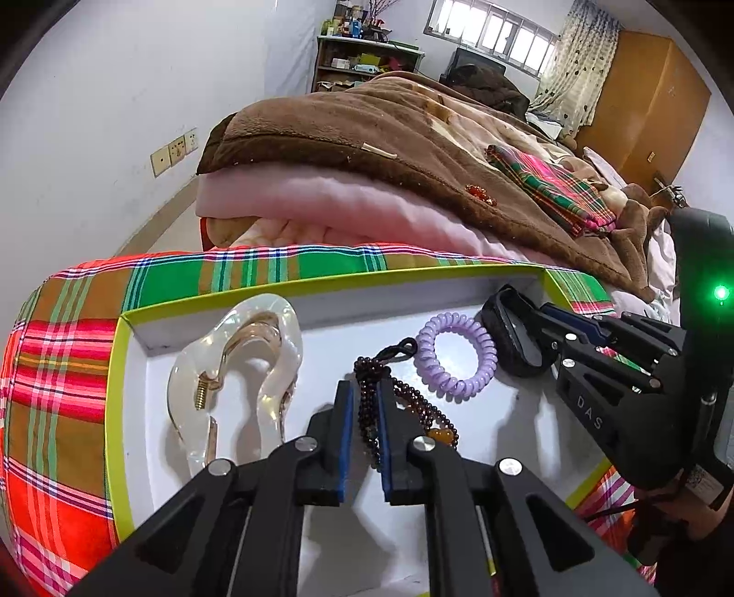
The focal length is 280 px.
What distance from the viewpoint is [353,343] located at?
0.507 feet

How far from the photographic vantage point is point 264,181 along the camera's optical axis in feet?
0.885

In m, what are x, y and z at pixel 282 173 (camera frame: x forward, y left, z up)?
(0.267, 0.086, 0.153)

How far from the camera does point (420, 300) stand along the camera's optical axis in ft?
0.551

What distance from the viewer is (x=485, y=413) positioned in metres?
0.144

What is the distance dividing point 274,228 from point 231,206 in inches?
2.58

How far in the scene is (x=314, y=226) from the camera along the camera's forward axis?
0.305 metres

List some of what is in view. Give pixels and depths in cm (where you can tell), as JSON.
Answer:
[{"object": "dark bead bracelet", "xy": [413, 404]}, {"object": "black wristband", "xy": [519, 340], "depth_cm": 15.7}, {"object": "brown blanket", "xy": [367, 133], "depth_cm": 29.2}, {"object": "shelf", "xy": [363, 60]}, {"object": "purple spiral hair tie", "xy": [457, 361]}, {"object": "red bead bracelet", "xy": [482, 195]}]

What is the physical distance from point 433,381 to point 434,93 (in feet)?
3.141

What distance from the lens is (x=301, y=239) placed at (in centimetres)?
32.2

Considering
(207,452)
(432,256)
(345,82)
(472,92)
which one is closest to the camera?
(207,452)

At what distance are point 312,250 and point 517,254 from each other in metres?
0.279

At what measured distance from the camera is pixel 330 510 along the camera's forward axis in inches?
4.09

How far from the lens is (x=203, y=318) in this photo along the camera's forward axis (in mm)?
125

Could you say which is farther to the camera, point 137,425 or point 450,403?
point 450,403

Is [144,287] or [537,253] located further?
[537,253]

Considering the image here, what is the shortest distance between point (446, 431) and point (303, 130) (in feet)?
1.050

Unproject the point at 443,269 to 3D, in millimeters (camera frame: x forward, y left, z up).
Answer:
(158, -47, 27)
